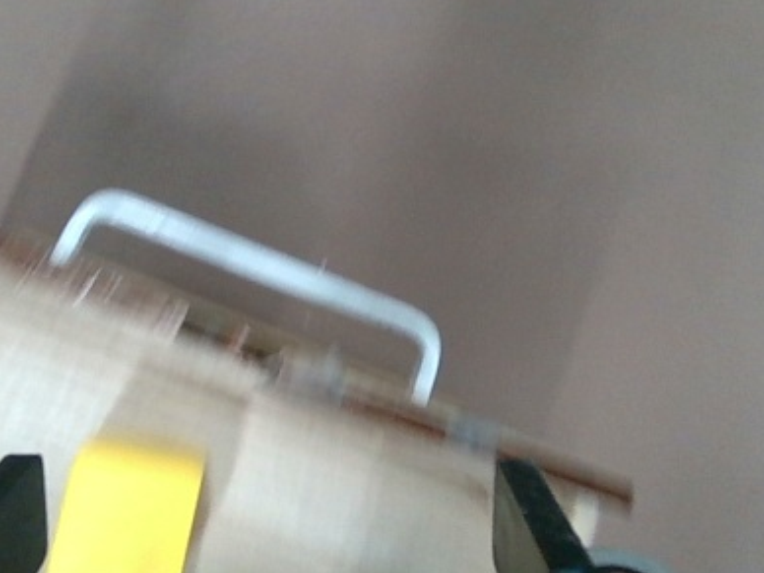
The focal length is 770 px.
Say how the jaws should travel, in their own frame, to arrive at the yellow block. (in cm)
left by 6.0 centimeters, down by 6.5 centimeters, forward by 11.2 centimeters
